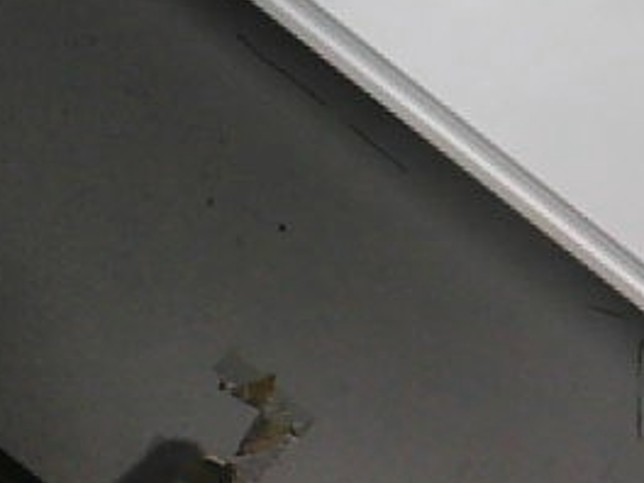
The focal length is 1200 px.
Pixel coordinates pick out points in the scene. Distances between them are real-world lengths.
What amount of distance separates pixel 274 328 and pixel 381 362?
102 mm

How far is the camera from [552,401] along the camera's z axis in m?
1.120

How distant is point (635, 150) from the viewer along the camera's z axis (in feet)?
1.340

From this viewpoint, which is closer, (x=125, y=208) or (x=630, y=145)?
(x=630, y=145)

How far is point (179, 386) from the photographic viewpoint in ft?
3.574

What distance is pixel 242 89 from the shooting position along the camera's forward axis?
114.3 centimetres

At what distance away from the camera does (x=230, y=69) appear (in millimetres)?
1146

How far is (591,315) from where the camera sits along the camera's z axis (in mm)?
1137

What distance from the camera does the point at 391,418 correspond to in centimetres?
110.1

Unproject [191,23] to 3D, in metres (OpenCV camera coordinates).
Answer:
(-0.121, -0.206, 1.151)

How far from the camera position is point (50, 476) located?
1066mm

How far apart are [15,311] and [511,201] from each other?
2.381 ft

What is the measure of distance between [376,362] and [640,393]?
0.258m

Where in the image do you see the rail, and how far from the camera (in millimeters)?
[342,52], 448 millimeters

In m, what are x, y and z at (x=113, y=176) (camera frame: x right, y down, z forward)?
(-0.186, -0.059, 1.120)

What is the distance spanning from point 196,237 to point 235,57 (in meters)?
0.176

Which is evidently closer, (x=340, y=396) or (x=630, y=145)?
(x=630, y=145)
